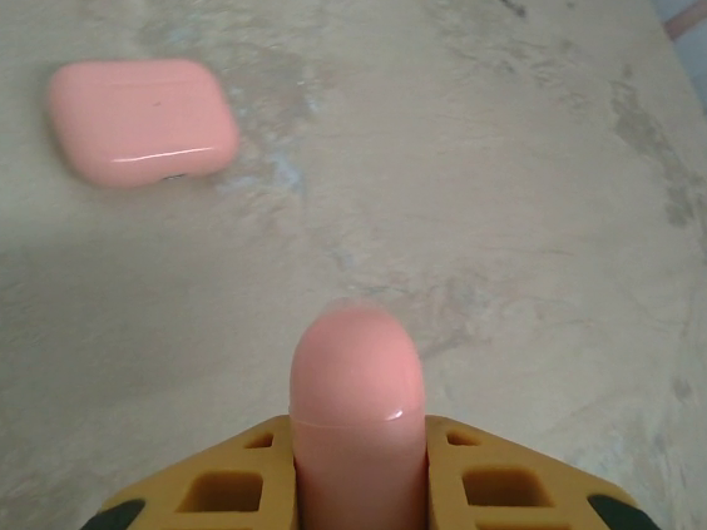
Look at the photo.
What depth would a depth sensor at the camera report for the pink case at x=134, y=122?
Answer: 16.2 centimeters.
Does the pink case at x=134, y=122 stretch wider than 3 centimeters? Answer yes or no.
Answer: Yes.
